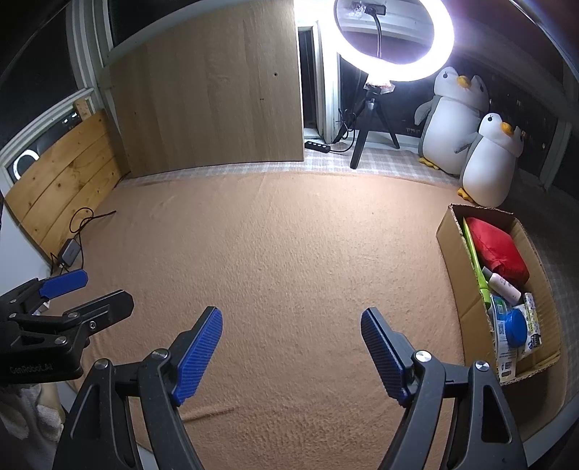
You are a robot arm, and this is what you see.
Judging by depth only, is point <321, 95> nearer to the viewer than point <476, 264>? no
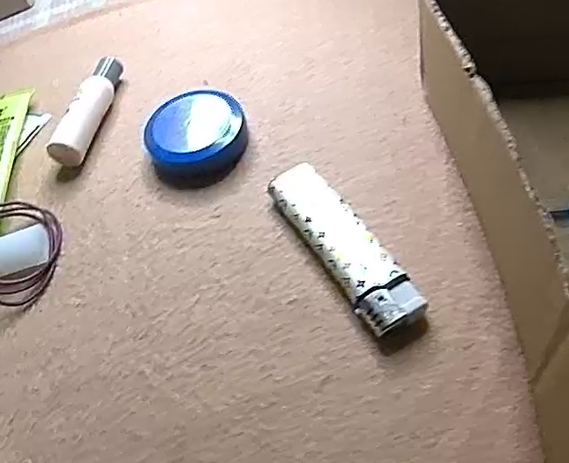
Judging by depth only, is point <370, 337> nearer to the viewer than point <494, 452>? no
